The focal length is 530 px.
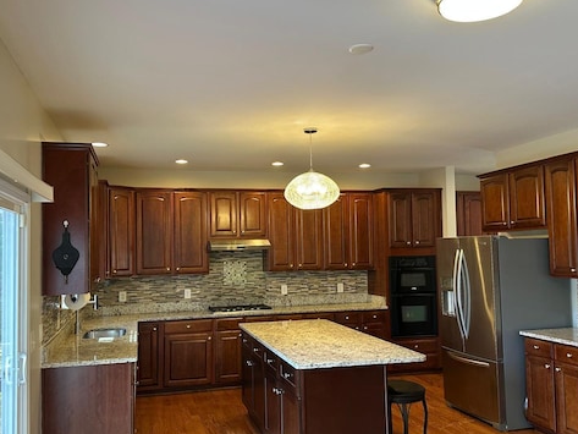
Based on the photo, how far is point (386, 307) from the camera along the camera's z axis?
651 cm

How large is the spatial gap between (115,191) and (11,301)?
321 centimetres

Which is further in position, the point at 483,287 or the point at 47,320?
the point at 483,287

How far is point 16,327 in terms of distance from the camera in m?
2.74

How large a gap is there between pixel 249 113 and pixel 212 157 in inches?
72.7

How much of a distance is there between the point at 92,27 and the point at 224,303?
4606mm

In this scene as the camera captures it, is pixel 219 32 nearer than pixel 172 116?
Yes

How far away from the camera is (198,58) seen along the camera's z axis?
2.76m

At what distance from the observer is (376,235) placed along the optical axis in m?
6.79

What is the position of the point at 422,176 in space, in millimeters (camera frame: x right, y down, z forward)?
(1835, -553, 7360)

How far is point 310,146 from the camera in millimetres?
5111

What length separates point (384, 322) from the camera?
648cm

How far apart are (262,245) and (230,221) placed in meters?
0.48

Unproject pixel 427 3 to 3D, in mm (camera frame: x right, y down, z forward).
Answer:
(566, -877, 2210)

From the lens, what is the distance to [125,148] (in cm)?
508

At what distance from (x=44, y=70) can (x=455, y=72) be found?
2320 millimetres

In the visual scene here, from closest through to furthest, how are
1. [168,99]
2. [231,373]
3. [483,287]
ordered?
[168,99]
[483,287]
[231,373]

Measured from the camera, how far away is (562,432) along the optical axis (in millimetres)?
4114

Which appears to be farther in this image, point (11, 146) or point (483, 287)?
point (483, 287)

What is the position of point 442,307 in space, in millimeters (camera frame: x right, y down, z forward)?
(1517, 894, 5232)

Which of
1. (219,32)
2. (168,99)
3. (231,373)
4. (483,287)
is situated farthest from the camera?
(231,373)

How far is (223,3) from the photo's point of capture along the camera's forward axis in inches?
85.3

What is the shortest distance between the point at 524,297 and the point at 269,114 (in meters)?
2.72
